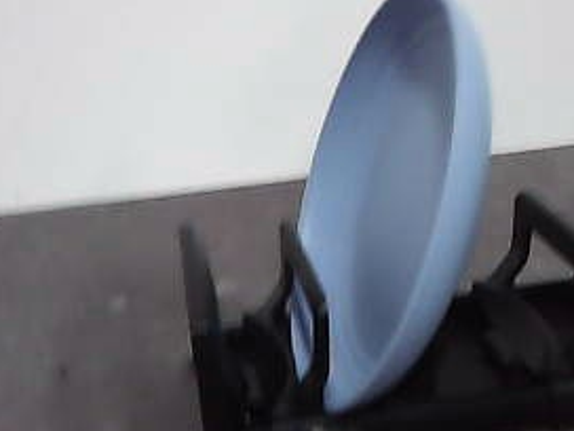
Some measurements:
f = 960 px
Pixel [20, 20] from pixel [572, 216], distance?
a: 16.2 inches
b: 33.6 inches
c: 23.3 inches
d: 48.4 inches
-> a
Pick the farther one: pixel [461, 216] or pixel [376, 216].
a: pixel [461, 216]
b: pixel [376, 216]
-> b
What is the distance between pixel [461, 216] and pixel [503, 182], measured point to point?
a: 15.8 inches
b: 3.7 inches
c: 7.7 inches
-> a
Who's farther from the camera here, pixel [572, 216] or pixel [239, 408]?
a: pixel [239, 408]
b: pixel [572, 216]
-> b
